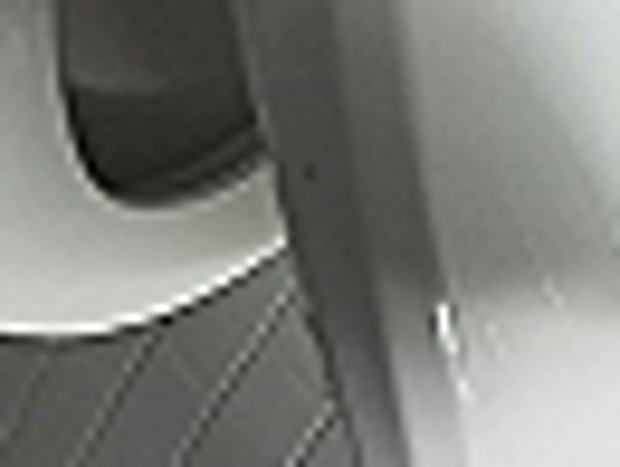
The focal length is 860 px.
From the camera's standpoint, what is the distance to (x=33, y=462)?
2.509ft

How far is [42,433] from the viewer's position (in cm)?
75.1

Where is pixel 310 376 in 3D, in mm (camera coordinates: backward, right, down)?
(-554, 2, 90)

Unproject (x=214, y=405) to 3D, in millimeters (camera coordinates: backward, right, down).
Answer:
(-608, -60, 115)

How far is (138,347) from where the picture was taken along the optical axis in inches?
25.49

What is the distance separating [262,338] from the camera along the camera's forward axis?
1.867 feet

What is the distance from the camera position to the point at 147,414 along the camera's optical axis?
655mm

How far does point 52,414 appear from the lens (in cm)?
73.6

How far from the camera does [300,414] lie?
56.0cm

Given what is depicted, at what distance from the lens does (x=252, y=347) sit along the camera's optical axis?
0.577 metres

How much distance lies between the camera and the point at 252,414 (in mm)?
586
